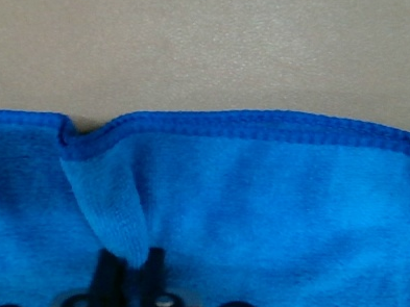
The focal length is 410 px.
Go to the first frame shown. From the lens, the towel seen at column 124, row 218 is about 0.142 metres away.
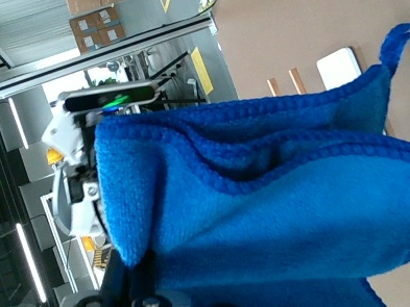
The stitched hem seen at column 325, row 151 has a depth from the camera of 0.148 metres.
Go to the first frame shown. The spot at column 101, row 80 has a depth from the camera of 0.144 metres.
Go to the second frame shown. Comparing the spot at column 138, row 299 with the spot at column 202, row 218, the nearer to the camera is the spot at column 138, row 299.
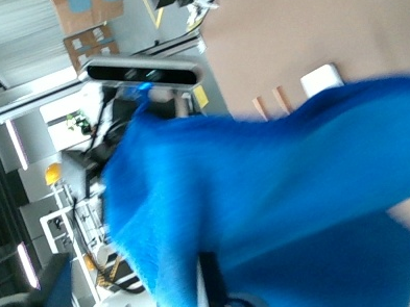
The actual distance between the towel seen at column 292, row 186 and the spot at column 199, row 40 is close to 1.286 metres.
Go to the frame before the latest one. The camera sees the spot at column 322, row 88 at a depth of 0.893 metres.
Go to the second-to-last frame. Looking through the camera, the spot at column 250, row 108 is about 0.150 metres away.
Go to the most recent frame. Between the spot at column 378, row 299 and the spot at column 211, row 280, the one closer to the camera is the spot at column 211, row 280.
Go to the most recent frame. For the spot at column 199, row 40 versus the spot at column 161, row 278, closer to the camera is the spot at column 161, row 278.
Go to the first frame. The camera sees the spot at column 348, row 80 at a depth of 0.156 metres.
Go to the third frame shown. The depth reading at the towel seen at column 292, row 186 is 0.168 metres.
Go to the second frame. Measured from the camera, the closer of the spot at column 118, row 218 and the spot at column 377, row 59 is the spot at column 118, row 218.
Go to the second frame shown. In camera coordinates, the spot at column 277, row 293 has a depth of 0.158 metres.
